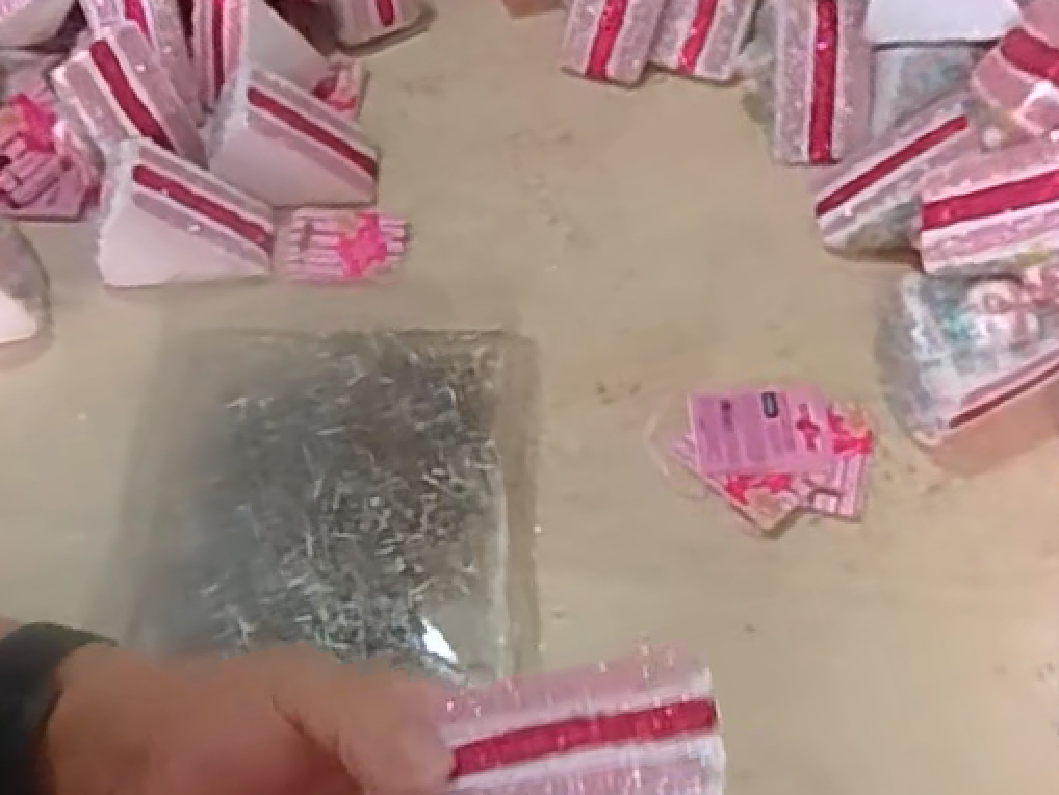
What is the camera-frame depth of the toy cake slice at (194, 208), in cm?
62.9
